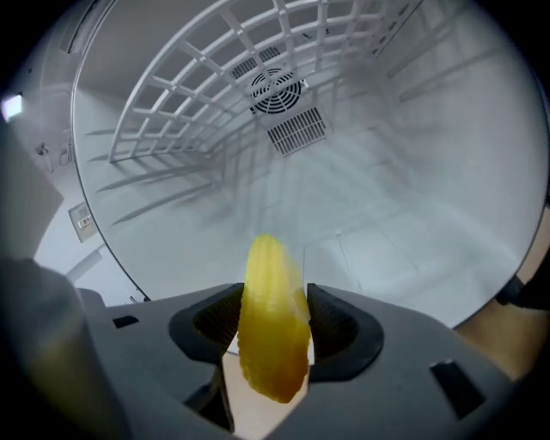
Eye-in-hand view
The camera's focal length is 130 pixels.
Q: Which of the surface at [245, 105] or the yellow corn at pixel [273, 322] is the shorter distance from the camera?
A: the yellow corn at pixel [273, 322]
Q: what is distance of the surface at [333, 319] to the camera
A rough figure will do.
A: 7 cm
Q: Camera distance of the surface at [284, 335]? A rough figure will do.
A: 8 cm
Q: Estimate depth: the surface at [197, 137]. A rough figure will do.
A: 17 cm
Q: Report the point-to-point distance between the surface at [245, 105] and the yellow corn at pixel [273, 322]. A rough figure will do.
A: 26 cm
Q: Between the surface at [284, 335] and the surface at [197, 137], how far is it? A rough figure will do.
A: 28 cm
